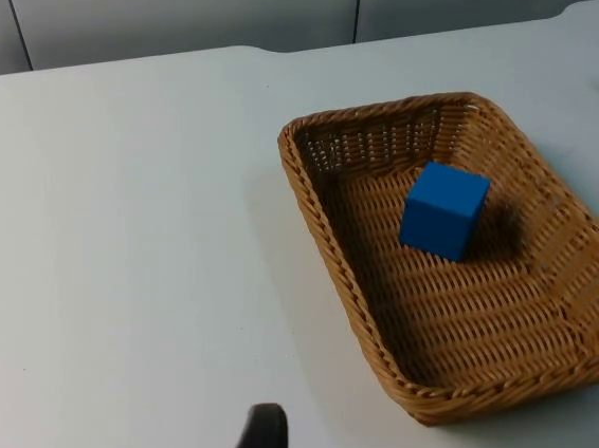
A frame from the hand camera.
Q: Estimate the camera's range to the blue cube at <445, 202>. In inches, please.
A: 19.6 inches or so.
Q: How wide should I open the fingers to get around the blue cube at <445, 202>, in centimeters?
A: I'd put it at 5.5 centimeters.
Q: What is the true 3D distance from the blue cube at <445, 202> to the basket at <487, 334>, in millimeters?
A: approx 104 millimeters
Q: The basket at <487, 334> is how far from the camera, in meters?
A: I'd estimate 0.480 meters.
